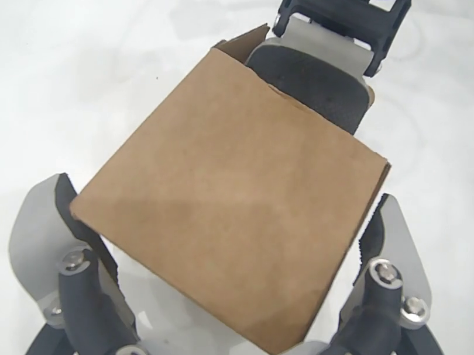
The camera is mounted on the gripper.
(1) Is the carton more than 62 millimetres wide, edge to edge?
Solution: yes
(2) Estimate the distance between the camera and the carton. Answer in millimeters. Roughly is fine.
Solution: about 88 millimetres
